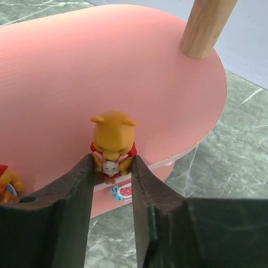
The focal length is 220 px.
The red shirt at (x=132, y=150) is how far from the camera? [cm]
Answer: 14 centimetres or so.
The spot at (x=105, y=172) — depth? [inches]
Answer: It's about 6 inches away.
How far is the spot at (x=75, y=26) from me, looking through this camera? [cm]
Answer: The camera is 21 centimetres from the spot at (x=75, y=26).
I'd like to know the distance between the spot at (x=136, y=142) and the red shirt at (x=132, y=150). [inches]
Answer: The distance is about 1 inch.
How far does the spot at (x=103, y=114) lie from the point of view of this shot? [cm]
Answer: Somewhere near 12 centimetres.
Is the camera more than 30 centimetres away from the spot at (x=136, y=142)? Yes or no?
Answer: No
